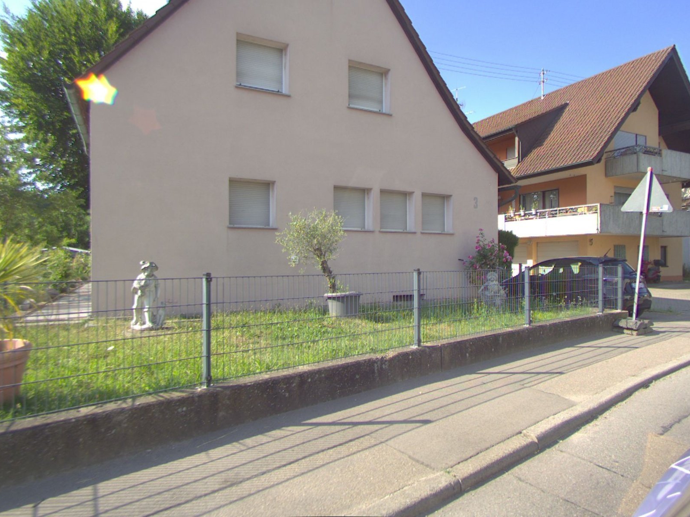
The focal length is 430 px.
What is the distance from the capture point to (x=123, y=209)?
778 cm

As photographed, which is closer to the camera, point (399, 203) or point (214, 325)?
point (214, 325)

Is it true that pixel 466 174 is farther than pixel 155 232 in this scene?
Yes

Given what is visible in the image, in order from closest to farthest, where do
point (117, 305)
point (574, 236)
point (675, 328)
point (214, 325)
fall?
point (214, 325), point (117, 305), point (675, 328), point (574, 236)

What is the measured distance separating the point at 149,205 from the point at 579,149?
18072 mm

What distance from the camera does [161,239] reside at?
806 centimetres

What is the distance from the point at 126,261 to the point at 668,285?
21.8 meters

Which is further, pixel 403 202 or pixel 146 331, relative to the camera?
pixel 403 202

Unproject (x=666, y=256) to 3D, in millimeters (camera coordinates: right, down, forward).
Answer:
(17798, -98, 23860)

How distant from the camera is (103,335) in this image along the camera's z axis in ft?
19.9

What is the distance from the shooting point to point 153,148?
7983 mm

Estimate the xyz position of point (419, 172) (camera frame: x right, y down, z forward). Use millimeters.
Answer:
(1875, -2087, 10749)

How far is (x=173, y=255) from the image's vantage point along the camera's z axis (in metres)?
8.16

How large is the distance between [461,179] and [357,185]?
10.3ft

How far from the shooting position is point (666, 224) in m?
19.9

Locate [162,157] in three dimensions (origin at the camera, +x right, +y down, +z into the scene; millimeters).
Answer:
(-3454, -1833, 8049)

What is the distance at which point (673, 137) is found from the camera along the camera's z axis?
23299 mm

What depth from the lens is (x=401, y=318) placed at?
7173mm

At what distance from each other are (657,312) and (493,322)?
275 inches

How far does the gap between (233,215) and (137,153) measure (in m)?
2.09

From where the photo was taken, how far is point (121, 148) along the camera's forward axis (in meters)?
7.74

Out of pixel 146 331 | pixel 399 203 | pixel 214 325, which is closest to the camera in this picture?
pixel 146 331

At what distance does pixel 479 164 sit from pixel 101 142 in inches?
354
